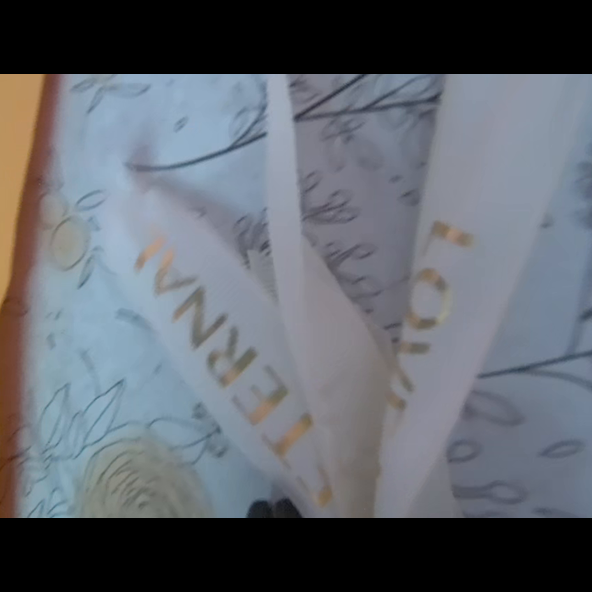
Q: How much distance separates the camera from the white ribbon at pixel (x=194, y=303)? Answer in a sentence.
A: The white ribbon at pixel (x=194, y=303) lies at roughly 102mm from the camera.
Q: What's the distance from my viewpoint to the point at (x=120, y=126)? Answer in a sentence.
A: The z-distance from the camera to the point at (x=120, y=126) is 107mm.
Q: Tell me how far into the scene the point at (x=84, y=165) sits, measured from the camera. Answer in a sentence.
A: The photo places the point at (x=84, y=165) at a depth of 111mm.
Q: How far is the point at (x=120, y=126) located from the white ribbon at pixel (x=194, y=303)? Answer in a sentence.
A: The real-world distance between the point at (x=120, y=126) and the white ribbon at pixel (x=194, y=303) is approximately 44mm.
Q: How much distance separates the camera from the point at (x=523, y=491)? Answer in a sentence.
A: In this image, the depth of the point at (x=523, y=491) is roughly 85mm.
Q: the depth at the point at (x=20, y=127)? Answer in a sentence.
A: In this image, the depth of the point at (x=20, y=127) is roughly 116mm.
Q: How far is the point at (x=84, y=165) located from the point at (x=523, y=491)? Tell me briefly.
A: Straight-line distance, the point at (x=84, y=165) to the point at (x=523, y=491): 113mm.
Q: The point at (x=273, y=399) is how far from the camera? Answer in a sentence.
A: Measured from the camera, the point at (x=273, y=399) is 98mm away.
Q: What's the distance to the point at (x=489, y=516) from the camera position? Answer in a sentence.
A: From the lens, the point at (x=489, y=516) is about 88mm away.
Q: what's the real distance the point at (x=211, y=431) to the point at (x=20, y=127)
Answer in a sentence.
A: distance from the point at (x=211, y=431) to the point at (x=20, y=127) is roughly 87mm
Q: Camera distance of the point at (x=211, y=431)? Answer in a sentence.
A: The estimated depth of the point at (x=211, y=431) from the camera is 105mm.
